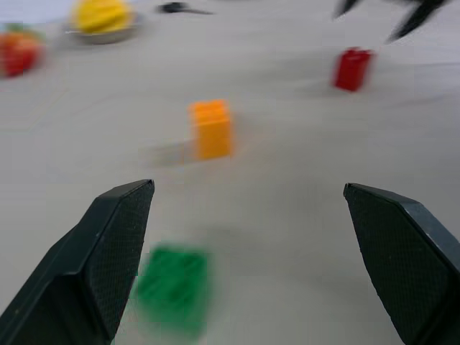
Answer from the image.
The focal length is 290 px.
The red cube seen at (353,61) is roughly 3.4 cm across.
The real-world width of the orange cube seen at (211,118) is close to 3.2 cm.
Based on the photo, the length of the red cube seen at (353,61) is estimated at 4.9 cm.
